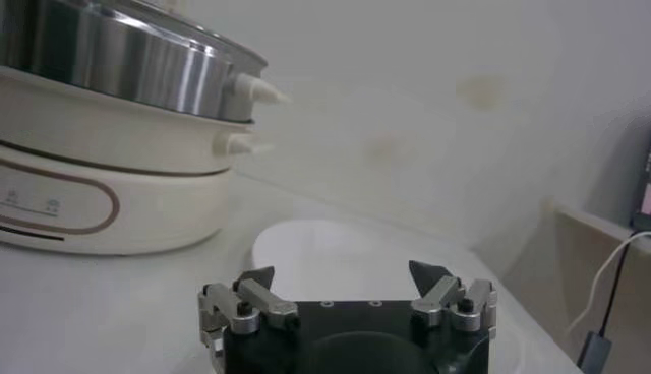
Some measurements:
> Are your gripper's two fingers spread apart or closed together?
Spread apart
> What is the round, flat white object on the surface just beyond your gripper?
A white plate
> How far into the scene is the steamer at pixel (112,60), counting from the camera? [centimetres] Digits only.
25.2
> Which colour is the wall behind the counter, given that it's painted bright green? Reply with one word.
White
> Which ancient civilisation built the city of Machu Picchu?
The Inca
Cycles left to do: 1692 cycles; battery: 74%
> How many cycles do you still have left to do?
1692 cycles
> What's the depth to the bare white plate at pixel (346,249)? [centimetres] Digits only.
48.8
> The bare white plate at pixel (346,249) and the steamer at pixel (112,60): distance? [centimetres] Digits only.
35.4
